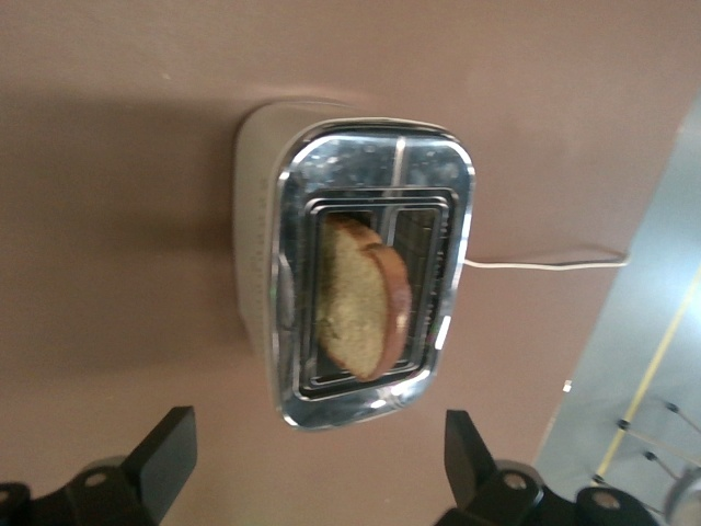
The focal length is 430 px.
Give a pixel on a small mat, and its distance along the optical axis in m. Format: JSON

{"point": null, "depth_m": null}

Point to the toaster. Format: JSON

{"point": [263, 274]}

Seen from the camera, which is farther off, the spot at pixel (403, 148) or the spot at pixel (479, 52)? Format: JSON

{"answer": "spot at pixel (479, 52)"}

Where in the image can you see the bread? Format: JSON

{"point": [362, 300]}

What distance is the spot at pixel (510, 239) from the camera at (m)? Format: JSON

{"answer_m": 0.604}

